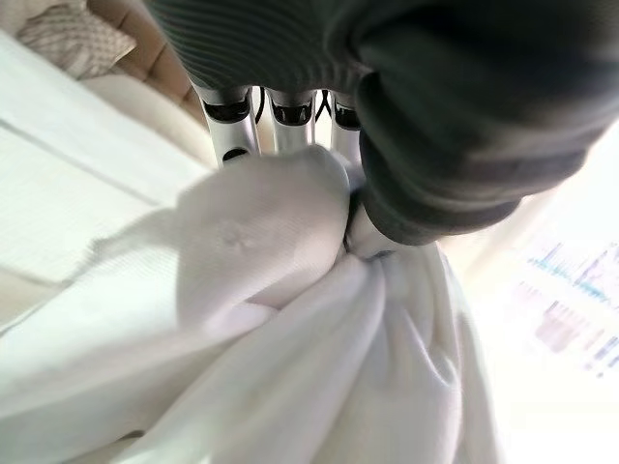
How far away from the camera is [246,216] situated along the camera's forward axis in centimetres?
8.3

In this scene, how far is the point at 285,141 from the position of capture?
0.130 meters

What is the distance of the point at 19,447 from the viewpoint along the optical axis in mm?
104

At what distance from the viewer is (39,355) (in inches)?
3.65

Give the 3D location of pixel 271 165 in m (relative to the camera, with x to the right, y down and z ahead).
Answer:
(-0.013, -0.025, 0.090)

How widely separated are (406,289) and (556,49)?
0.073m

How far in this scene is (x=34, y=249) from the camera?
36.1 cm

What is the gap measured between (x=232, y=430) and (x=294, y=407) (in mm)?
18

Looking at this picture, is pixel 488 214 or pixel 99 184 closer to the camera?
pixel 488 214

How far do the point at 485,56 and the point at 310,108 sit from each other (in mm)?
93

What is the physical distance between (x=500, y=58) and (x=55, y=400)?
145 millimetres

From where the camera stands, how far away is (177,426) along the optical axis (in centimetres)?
8.6

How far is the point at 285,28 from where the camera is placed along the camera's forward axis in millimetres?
52

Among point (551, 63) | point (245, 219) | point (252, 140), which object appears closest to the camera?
point (551, 63)

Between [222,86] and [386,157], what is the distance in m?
0.046

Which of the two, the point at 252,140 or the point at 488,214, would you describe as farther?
the point at 252,140

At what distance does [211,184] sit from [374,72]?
0.059 m

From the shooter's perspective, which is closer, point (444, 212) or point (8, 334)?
point (444, 212)

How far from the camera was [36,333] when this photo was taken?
9.4cm

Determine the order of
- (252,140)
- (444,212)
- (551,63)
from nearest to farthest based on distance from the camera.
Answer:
(551,63) < (444,212) < (252,140)

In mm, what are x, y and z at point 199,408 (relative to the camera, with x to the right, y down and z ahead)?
(-33, 46, 86)

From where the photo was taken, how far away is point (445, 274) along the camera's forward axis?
0.099 metres

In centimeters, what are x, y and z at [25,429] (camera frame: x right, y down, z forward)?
(-9.9, 6.3, 10.1)
